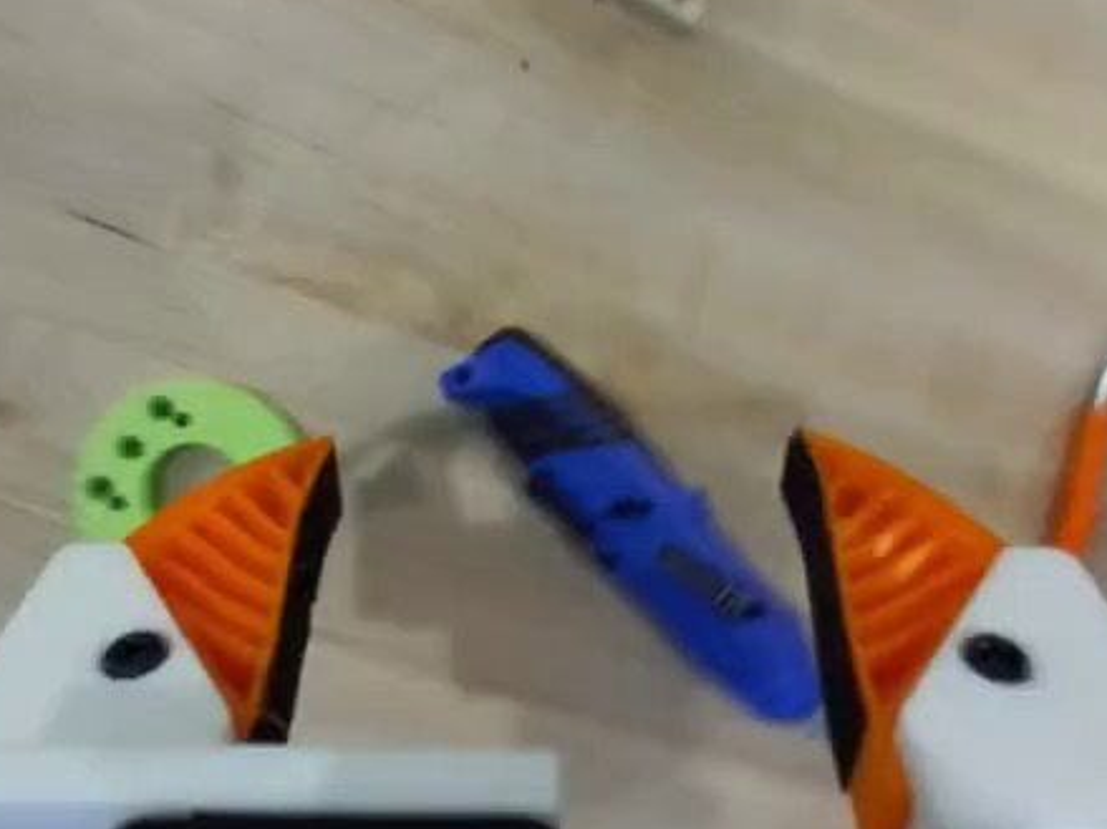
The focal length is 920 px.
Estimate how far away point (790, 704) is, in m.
0.376
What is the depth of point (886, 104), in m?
0.442
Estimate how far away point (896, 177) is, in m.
0.440
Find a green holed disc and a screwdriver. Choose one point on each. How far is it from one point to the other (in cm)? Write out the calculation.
Green holed disc: pixel (172, 414), depth ≈ 36.5 cm
Screwdriver: pixel (1075, 512), depth ≈ 42.7 cm
Difference across the image ≈ 39.6 cm
Depth difference = 42.7 − 36.5 = 6.2 cm
Total distance = √(difference across the image² + depth difference²) = √(39.6² + 6.2²) = 40.1 cm
